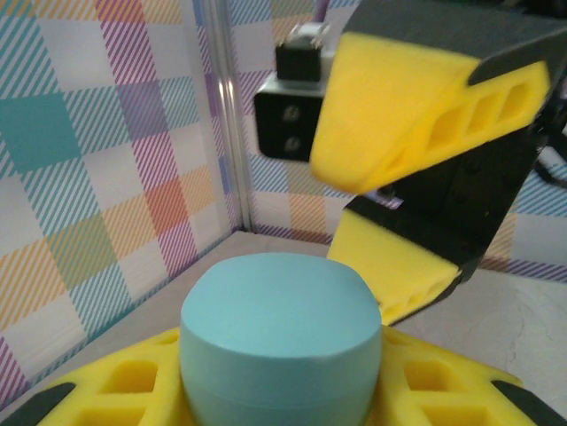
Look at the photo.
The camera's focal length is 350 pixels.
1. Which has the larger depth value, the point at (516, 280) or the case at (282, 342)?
the point at (516, 280)
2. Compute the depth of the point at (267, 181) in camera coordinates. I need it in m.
0.810 meters
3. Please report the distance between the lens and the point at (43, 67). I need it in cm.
44.4 centimeters
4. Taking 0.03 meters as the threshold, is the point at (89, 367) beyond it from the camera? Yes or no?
yes
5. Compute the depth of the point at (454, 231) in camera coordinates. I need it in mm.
158 millimeters
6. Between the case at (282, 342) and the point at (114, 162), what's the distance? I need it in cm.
56.9 centimeters
